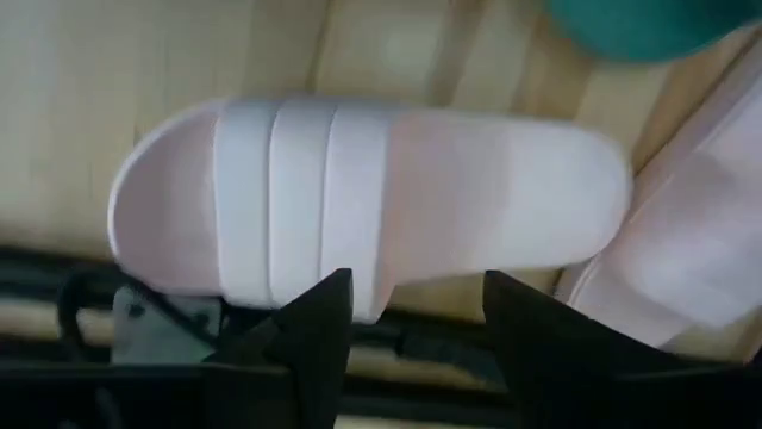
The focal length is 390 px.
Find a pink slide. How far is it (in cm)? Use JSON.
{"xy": [370, 196], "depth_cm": 14.7}
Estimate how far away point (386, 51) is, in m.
0.18
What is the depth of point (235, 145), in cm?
14.7
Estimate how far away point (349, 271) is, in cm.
10.5
